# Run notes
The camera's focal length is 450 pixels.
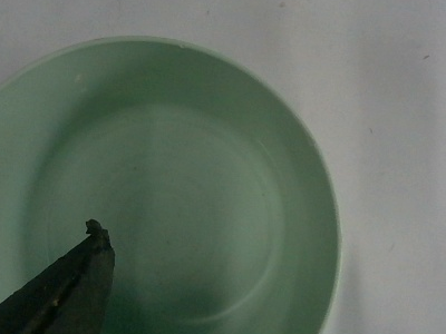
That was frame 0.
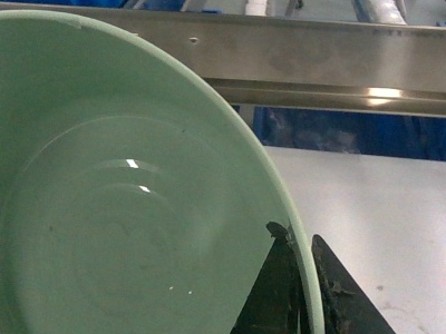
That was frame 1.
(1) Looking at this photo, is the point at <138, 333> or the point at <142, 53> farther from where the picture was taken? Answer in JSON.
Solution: {"value": "point at <138, 333>"}
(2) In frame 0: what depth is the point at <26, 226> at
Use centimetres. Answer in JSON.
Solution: {"value_cm": 16.3}
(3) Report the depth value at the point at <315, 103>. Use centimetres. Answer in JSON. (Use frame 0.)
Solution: {"value_cm": 17.1}
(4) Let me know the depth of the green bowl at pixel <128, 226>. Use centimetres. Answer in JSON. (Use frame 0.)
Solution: {"value_cm": 16.9}
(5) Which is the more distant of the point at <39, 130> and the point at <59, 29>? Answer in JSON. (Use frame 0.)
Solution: {"value": "point at <59, 29>"}
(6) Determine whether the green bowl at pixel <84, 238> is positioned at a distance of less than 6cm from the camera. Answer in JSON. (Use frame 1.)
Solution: {"value": false}
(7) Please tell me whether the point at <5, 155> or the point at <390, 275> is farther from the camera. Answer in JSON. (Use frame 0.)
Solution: {"value": "point at <390, 275>"}
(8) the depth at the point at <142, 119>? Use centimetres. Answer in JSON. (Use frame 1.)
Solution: {"value_cm": 11.8}
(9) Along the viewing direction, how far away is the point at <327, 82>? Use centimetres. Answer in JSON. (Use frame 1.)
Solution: {"value_cm": 44.6}
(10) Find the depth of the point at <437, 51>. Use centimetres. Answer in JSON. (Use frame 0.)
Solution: {"value_cm": 17.4}
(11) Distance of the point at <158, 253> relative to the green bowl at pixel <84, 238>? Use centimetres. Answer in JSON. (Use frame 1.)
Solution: {"value_cm": 2.2}
